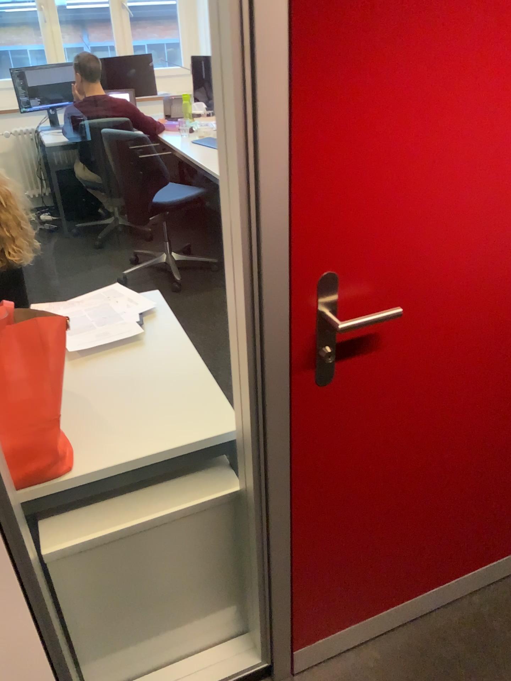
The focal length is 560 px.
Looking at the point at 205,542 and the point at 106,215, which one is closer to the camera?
the point at 205,542

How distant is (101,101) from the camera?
12.9 ft

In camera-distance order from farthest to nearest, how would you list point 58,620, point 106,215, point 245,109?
point 106,215
point 58,620
point 245,109

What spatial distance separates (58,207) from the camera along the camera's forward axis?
14.5 ft

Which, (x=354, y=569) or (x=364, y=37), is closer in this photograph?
(x=364, y=37)

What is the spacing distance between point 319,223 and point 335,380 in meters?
0.32

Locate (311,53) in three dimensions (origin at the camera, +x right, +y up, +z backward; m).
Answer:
(0.08, 0.39, -0.78)

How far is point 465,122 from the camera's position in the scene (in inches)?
37.0

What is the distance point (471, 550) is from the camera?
159cm

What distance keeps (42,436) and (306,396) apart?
1.71 feet

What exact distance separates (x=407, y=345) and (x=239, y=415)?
361 mm

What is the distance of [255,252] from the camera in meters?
0.89

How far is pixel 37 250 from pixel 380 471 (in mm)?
3419

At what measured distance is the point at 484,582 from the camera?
167cm

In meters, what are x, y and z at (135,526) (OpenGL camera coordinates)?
(-0.25, -0.41, -1.19)

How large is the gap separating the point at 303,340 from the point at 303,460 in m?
0.29

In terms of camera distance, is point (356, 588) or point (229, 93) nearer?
point (229, 93)

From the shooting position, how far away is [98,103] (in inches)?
155

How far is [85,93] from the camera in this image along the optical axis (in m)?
3.95

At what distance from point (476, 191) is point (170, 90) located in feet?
14.5

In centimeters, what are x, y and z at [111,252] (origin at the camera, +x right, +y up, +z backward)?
(-106, 60, -418)

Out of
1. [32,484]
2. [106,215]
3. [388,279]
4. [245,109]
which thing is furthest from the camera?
[106,215]

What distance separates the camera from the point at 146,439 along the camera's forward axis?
1229 millimetres
